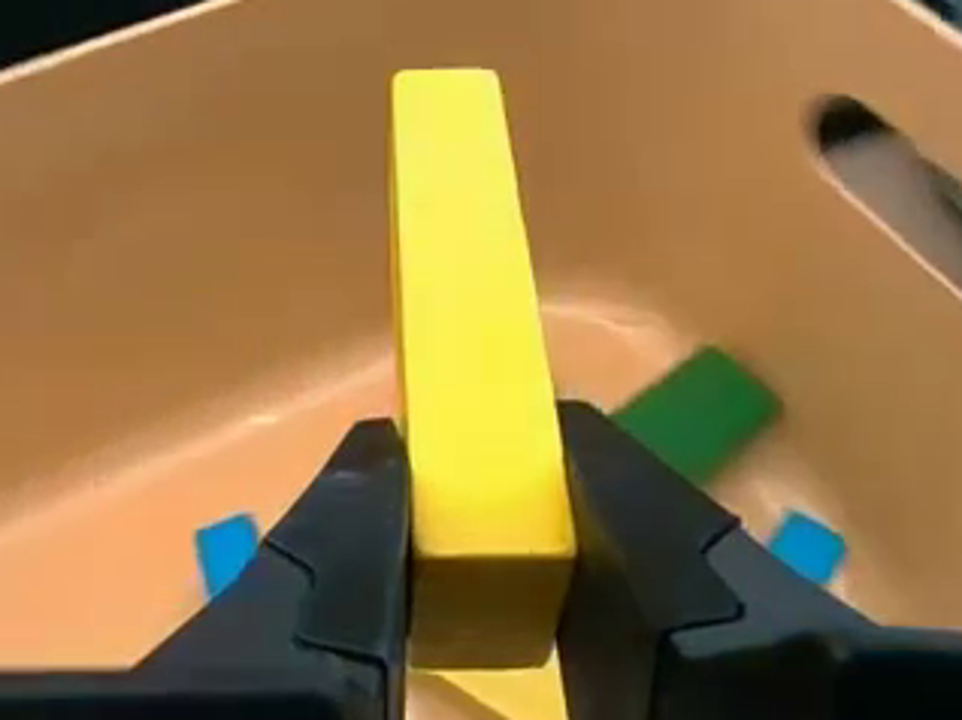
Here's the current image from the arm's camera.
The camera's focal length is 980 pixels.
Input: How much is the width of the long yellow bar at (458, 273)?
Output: approximately 1.5 centimeters
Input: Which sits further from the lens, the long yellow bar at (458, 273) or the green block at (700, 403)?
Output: the green block
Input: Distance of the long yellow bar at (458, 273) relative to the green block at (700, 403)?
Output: approximately 15.8 centimeters
